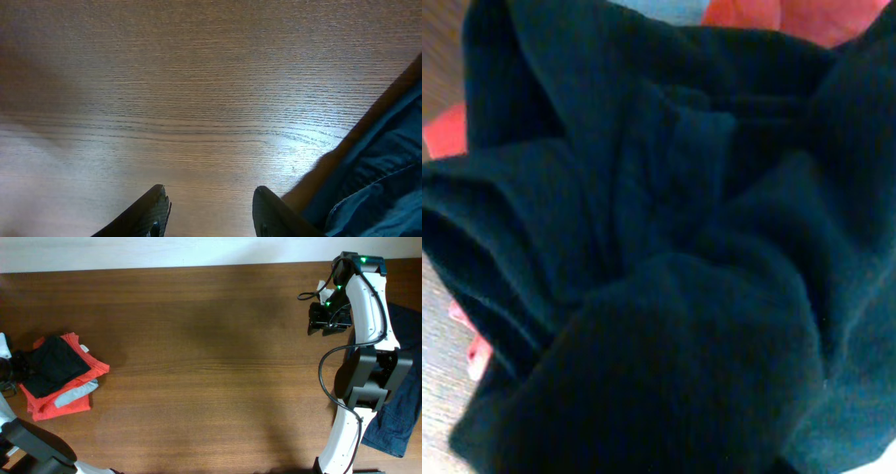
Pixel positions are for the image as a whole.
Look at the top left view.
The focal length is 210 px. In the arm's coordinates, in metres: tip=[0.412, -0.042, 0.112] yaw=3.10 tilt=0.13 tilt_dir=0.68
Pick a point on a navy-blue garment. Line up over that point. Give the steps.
Navy-blue garment: pixel (386, 164)
Where the gripper would land: (221, 92)
Offset right in the image ≈ 0.150 m
Offset up in the image ≈ -0.053 m
Image right, in the arm's axes = (cos(yaw), sin(yaw)) = (cos(3.10), sin(3.10)) = (-0.999, 0.042)
Image up, in the arm's axes = (-sin(yaw), cos(yaw)) = (-0.042, -0.999)
Move = offset right × image right + offset up × image up = 0.150 × (-0.999, 0.042) + (-0.053) × (-0.042, -0.999) = (-0.148, 0.059) m
Target = tip + move = (0.412, -0.042) + (-0.148, 0.059) = (0.264, 0.017) m
Distance to move = √((-0.148)² + 0.059²) = 0.159 m
Lined up already (within 0.02 m)? 0.159 ≥ 0.02, so no
